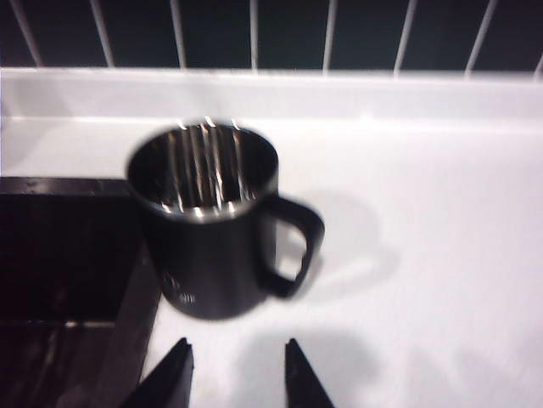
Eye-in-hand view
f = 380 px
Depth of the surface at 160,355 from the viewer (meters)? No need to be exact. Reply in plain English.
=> The surface at 160,355 has a depth from the camera of 0.24 m.
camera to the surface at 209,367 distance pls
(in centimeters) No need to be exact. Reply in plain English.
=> Seen from the camera, the surface at 209,367 lies at a depth of 24 cm.
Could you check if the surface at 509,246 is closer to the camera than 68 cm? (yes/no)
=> Yes.
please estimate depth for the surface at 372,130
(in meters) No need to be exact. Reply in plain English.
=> From the viewpoint of this photo, the surface at 372,130 is 0.44 m away.
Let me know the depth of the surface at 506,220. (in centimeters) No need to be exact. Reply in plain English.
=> Measured from the camera, the surface at 506,220 is 34 cm away.
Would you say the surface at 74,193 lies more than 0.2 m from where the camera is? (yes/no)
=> Yes.
